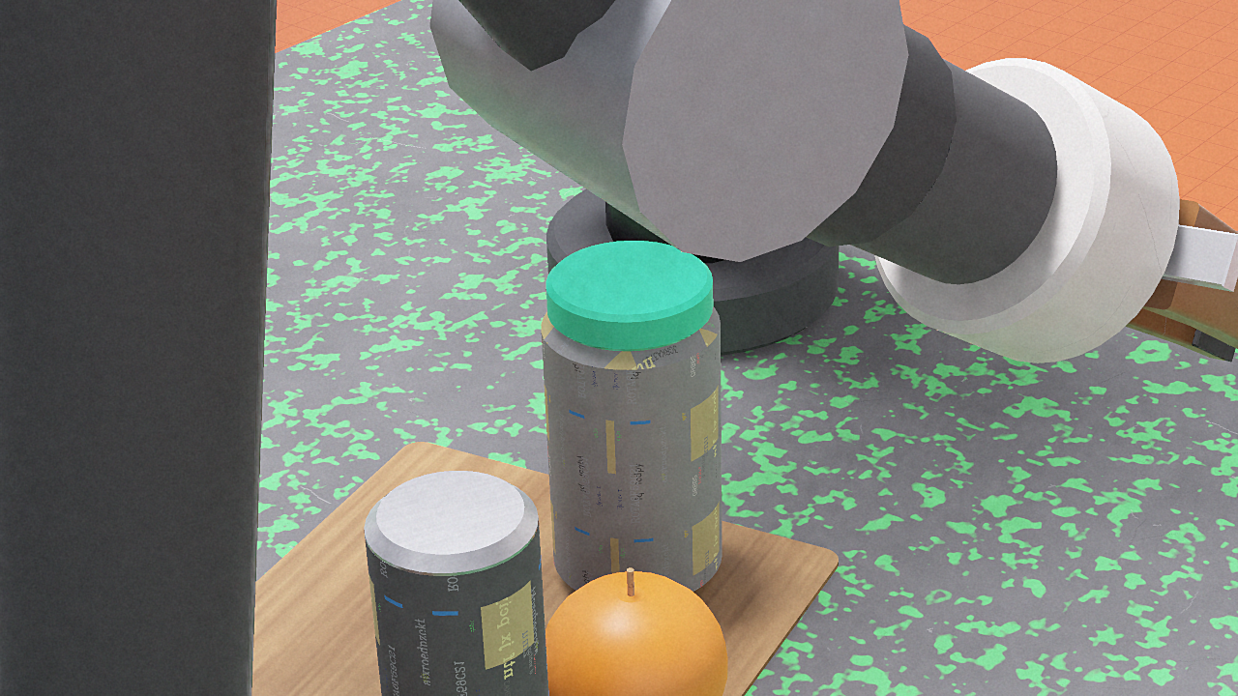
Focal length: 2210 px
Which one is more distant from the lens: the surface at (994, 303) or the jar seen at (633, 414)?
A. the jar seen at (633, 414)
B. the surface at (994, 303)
A.

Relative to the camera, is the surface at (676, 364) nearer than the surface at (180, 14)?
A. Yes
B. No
B.

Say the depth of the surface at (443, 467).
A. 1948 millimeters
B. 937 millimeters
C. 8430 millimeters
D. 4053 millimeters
B.

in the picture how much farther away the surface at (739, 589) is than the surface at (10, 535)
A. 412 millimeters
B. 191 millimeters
A.

